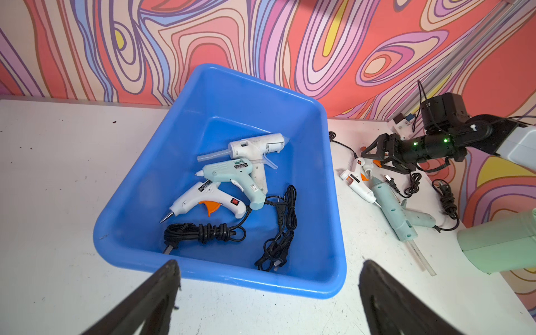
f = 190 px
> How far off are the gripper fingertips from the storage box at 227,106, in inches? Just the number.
17.4
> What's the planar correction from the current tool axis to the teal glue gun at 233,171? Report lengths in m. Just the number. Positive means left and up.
0.071, -0.092
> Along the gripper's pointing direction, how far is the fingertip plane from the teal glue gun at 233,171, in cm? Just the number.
26.5
